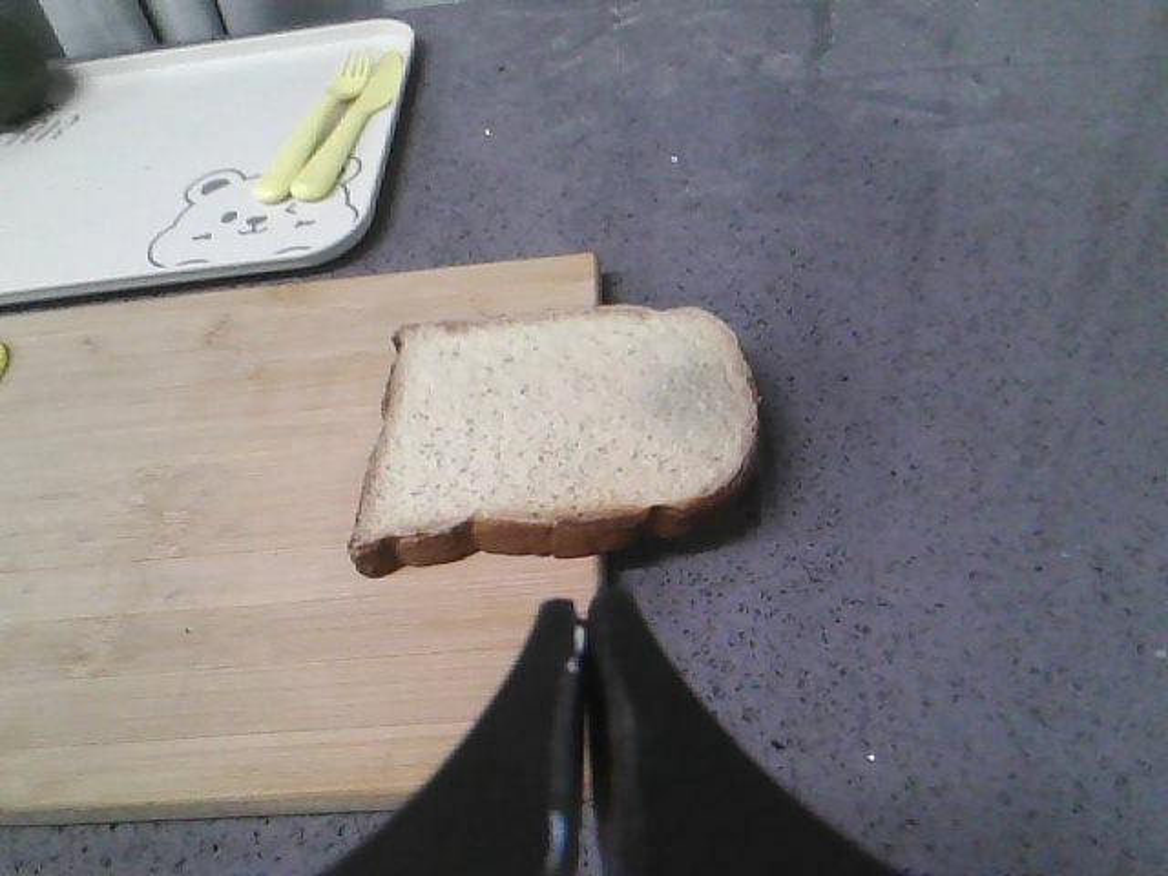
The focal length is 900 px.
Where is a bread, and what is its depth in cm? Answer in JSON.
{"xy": [577, 433], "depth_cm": 31.5}
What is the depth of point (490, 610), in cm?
29.2
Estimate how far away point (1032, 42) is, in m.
0.511
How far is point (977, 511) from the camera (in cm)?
30.8
